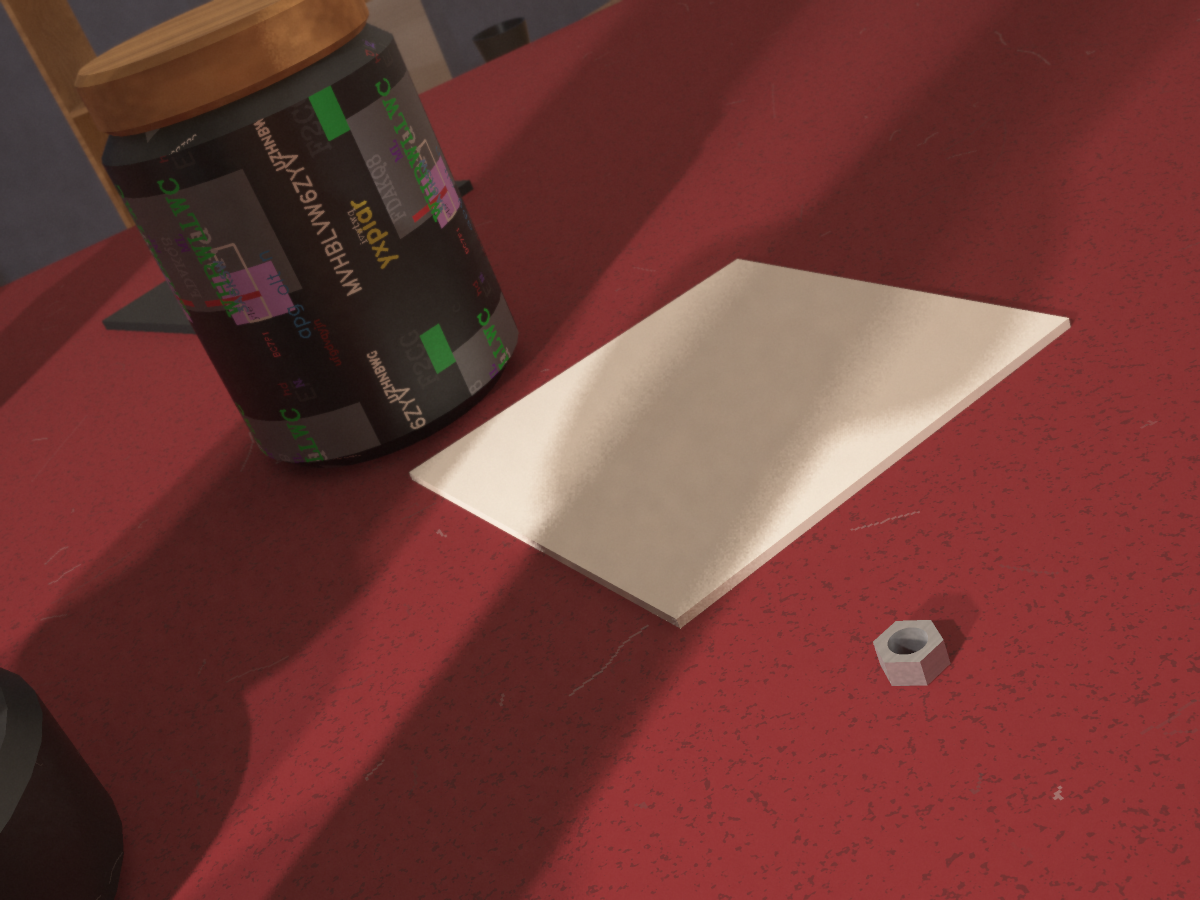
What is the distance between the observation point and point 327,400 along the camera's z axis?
0.332 metres

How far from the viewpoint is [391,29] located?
3440 millimetres

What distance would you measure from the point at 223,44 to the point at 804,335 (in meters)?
0.144

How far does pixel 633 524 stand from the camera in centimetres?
27.3

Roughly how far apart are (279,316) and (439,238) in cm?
4.3

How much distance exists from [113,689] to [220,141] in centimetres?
12.2

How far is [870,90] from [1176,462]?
256 mm

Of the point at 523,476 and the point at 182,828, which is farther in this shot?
the point at 523,476

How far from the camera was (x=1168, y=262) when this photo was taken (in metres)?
0.291

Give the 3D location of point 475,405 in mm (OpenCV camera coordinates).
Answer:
(-32, -12, 353)

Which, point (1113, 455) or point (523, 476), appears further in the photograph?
point (523, 476)

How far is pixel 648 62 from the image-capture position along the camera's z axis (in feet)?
1.952

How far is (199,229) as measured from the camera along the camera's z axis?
0.313 meters

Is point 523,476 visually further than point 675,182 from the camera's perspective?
No

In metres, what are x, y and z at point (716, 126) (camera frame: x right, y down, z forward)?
(0.041, -0.114, 0.483)

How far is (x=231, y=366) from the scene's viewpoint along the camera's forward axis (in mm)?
338

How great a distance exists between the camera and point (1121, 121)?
1.189 ft
